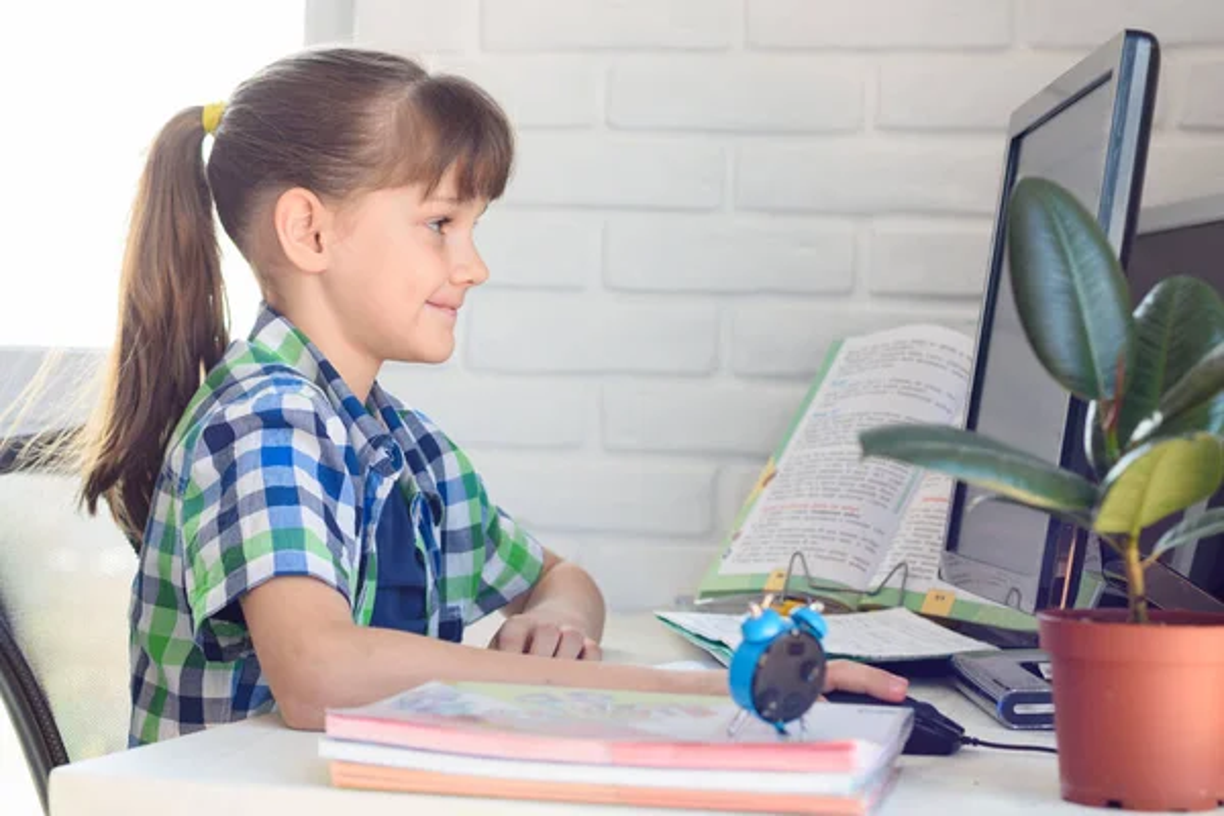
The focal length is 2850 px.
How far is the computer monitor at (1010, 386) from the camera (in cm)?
190.1
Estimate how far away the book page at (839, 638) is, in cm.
205.8
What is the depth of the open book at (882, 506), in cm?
233.9
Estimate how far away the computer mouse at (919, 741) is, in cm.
168.3
